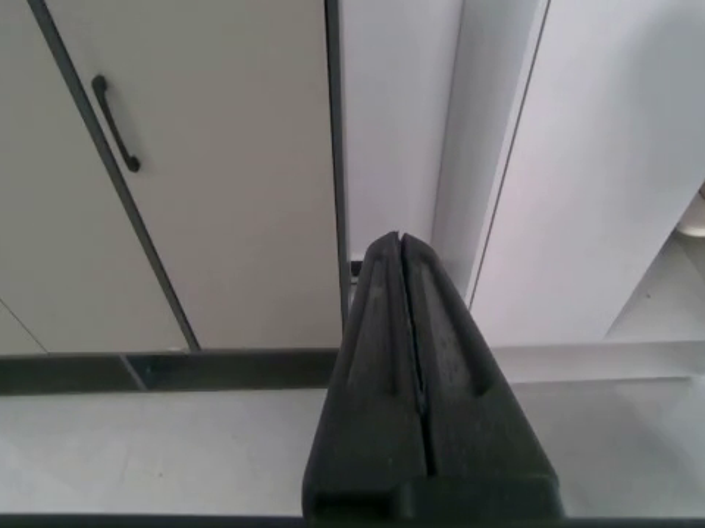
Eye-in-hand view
please estimate depth for the surface at (69, 320)
Answer: 29.0 inches
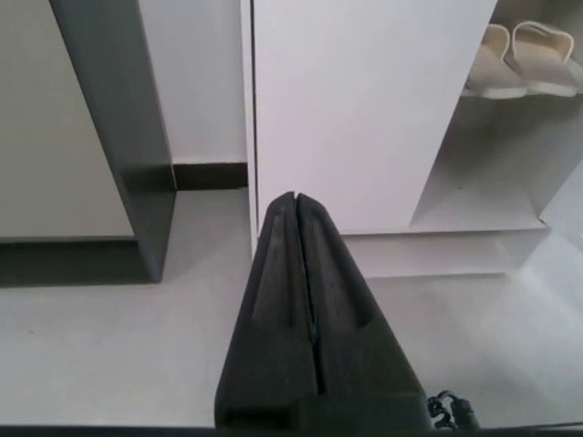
please estimate depth for the surface at (423, 154)
Answer: 21.7 inches
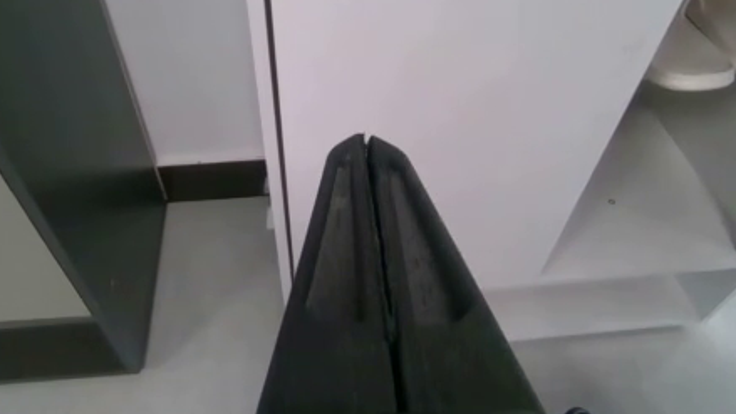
please estimate depth for the surface at (475, 51)
Answer: 13.2 inches
